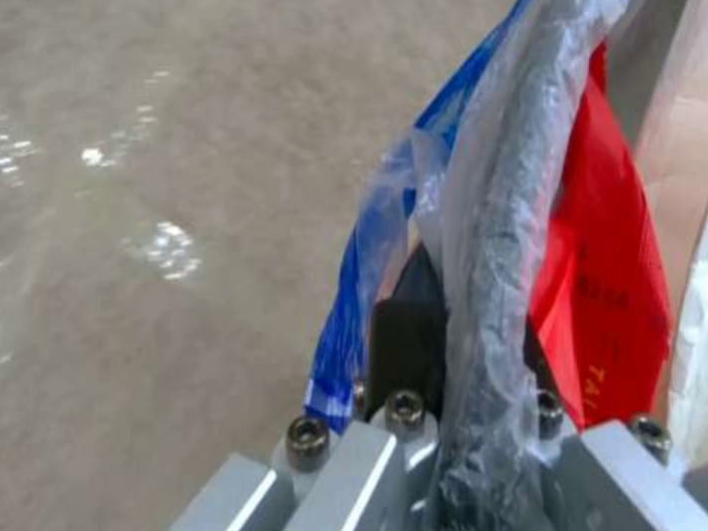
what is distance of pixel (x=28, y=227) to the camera 0.47 m
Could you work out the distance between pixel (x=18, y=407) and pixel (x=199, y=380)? 0.14 m
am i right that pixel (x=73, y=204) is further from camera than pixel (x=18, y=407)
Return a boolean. true
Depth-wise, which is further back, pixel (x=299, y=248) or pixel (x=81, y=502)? pixel (x=299, y=248)
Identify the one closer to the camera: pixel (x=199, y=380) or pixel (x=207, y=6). pixel (x=199, y=380)
